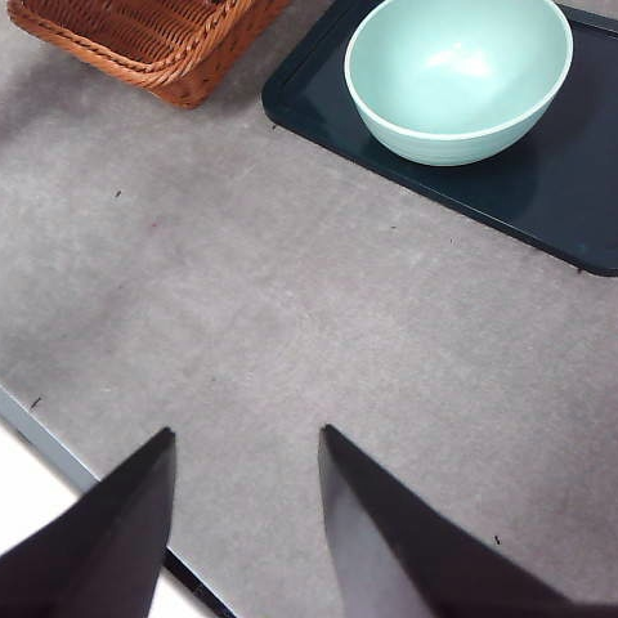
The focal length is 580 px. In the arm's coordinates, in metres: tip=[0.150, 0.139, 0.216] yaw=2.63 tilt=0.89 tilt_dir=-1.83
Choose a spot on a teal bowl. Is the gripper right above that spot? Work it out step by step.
Teal bowl: pixel (449, 77)
Where the gripper would land: (359, 542)
Offset right in the image ≈ 0.085 m
Offset up in the image ≈ 0.278 m
Image right, in the arm's axes = (cos(yaw), sin(yaw)) = (cos(2.63), sin(2.63)) = (-0.872, 0.490)
Image up, in the arm's axes = (-sin(yaw), cos(yaw)) = (-0.490, -0.872)
Move = offset right · image right + offset up · image up = 0.085 · (-0.872, 0.490) + 0.278 · (-0.490, -0.872) = (-0.210, -0.201) m
Target = tip + move = (0.150, 0.139) + (-0.210, -0.201) = (-0.060, -0.062) m
Distance to move = √((-0.210)² + (-0.201)²) = 0.291 m
Lined up (within 0.02 m)? 0.291 ≥ 0.02, so no
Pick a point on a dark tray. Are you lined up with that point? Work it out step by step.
Dark tray: pixel (564, 189)
Where the gripper would land: (359, 542)
Offset right in the image ≈ 0.133 m
Offset up in the image ≈ 0.185 m
Image right, in the arm's axes = (cos(yaw), sin(yaw)) = (cos(2.63), sin(2.63)) = (-0.872, 0.490)
Image up, in the arm's axes = (-sin(yaw), cos(yaw)) = (-0.490, -0.872)
Move = offset right · image right + offset up · image up = 0.133 · (-0.872, 0.490) + 0.185 · (-0.490, -0.872) = (-0.207, -0.096) m
Target = tip + move = (0.150, 0.139) + (-0.207, -0.096) = (-0.057, 0.043) m
Distance to move = √((-0.207)² + (-0.096)²) = 0.228 m
Lined up (within 0.02 m)? 0.228 ≥ 0.02, so no
